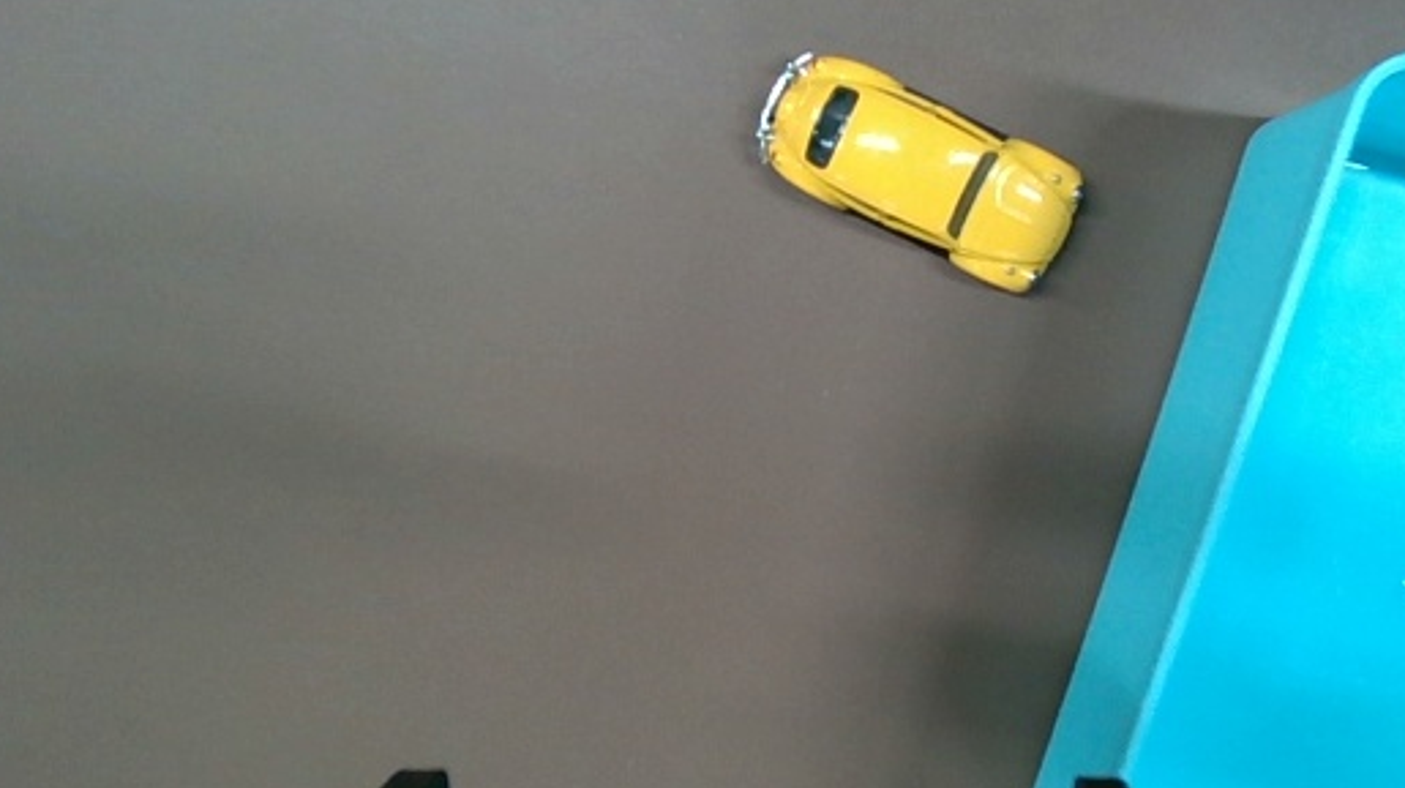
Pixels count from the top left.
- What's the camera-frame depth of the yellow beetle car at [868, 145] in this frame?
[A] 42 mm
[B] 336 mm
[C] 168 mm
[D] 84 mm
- B
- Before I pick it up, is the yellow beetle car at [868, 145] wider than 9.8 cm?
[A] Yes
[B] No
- B
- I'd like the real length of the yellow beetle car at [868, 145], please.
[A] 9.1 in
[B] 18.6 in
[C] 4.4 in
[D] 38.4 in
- C
